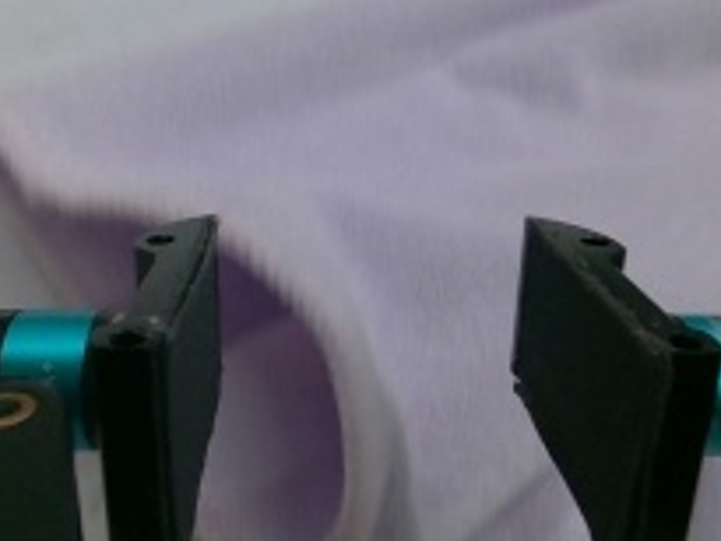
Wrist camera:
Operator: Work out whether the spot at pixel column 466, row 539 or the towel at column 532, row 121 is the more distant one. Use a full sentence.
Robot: Between the spot at pixel column 466, row 539 and the towel at column 532, row 121, the more distant from the lens is the towel at column 532, row 121.
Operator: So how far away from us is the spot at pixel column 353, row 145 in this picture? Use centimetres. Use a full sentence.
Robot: In camera coordinates, the spot at pixel column 353, row 145 has a depth of 17.7 centimetres.
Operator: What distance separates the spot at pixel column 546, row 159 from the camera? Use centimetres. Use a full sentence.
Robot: The depth of the spot at pixel column 546, row 159 is 19.9 centimetres.
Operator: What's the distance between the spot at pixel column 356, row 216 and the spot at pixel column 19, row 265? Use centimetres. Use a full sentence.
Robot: The real-world distance between the spot at pixel column 356, row 216 and the spot at pixel column 19, row 265 is approximately 6.9 centimetres.
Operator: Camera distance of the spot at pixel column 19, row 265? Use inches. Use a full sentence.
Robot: The distance between the lens and the spot at pixel column 19, row 265 is 5.6 inches.
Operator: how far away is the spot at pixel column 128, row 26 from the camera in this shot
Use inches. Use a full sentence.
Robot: Looking through the camera, the spot at pixel column 128, row 26 is about 7.4 inches away.
